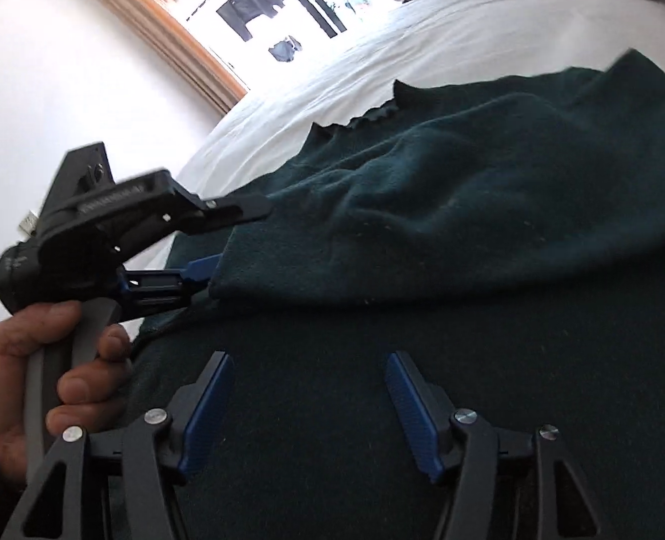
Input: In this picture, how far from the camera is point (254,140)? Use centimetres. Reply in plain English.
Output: Point (254,140) appears at a camera distance of 49.0 centimetres.
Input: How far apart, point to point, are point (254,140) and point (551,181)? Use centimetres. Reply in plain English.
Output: The real-world distance between point (254,140) and point (551,181) is approximately 48.0 centimetres.
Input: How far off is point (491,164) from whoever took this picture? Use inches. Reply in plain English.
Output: From the viewpoint of this photo, point (491,164) is 5.6 inches away.
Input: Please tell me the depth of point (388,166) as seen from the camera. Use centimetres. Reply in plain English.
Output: Point (388,166) sits 17.8 centimetres from the camera.
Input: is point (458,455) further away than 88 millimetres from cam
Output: No.
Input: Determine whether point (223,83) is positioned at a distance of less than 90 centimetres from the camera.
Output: No.
